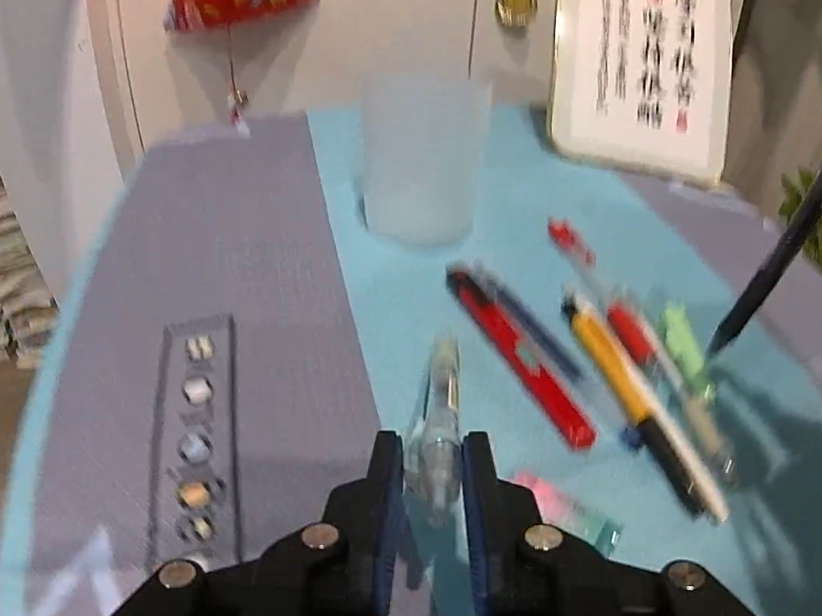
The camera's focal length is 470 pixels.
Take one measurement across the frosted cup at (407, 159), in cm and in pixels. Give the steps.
True span ≈ 6.8 cm
Endpoints: (364, 157), (481, 163)
Span in pixels = √((481 - 364)² + (163 - 157)²) = 117 px
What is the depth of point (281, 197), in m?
0.319
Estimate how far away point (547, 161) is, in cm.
39.5
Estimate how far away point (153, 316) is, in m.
0.225
